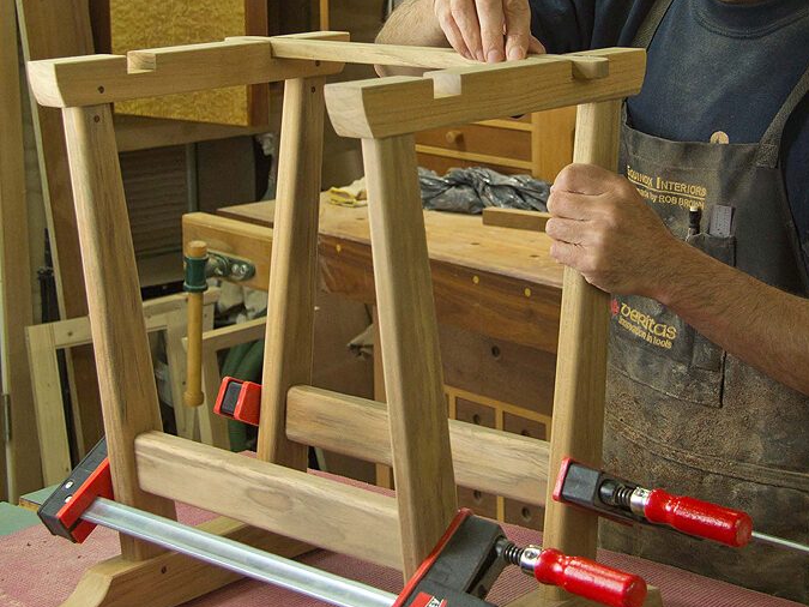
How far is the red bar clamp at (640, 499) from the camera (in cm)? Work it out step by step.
Edges: (557, 478), (752, 538)
Real span ~ 19.1 cm
Span in the image = sqrt((752 - 557)**2 + (538 - 478)**2) = 204 px
Focal length ~ 1340 px
Distance from the camera = focal length * real span / span in the image = 1340 * 19.1 / 204 = 125.5 cm
